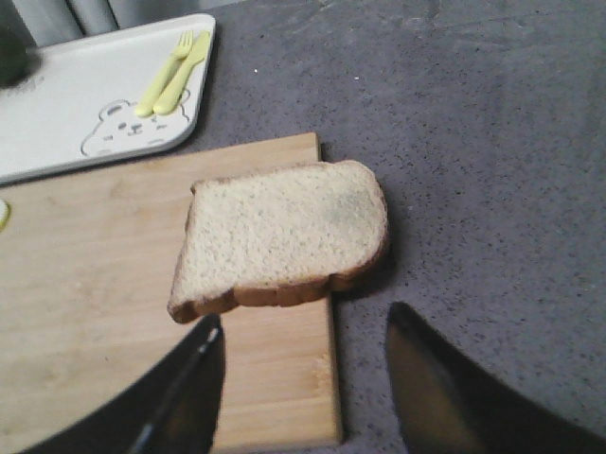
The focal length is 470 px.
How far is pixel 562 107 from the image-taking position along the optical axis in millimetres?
371

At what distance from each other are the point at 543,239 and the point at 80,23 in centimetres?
68.8

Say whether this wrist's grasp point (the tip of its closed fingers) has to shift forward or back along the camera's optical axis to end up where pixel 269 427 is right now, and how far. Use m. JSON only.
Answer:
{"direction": "forward", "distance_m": 0.122}

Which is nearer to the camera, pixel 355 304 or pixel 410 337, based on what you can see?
pixel 410 337

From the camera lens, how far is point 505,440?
6.6 cm

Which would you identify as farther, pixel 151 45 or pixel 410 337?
pixel 151 45

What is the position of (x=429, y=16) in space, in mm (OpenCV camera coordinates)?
(142, -220, 516)

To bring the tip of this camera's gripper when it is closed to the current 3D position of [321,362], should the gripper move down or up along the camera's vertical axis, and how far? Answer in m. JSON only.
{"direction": "down", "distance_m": 0.048}

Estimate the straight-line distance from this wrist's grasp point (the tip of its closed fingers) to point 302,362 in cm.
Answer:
14.8

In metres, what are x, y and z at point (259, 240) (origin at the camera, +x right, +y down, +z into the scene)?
(-0.026, 0.016, 0.301)

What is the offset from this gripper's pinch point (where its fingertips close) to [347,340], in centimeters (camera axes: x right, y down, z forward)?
(2.5, 4.2, 16.0)

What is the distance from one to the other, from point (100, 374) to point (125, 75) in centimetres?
40.8

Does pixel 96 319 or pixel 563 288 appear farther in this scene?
pixel 96 319

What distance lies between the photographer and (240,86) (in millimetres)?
504

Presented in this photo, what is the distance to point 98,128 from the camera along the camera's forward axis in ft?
1.653

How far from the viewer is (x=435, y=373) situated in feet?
0.304

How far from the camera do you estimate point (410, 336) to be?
10.4cm

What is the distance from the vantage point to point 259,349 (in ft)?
0.879

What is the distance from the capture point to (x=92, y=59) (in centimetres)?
62.8

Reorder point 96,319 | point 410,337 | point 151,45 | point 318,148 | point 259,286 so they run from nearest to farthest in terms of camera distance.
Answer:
point 410,337
point 259,286
point 96,319
point 318,148
point 151,45

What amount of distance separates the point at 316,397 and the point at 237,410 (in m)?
0.043

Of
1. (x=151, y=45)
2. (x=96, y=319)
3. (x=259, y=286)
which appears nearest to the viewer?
(x=259, y=286)

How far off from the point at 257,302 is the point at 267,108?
241 mm

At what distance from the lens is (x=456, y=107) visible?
400 millimetres

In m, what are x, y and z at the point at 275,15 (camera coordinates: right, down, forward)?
(-0.032, -0.259, 0.605)

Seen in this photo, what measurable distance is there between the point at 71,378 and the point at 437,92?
36.2cm

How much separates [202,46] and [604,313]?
0.493 metres
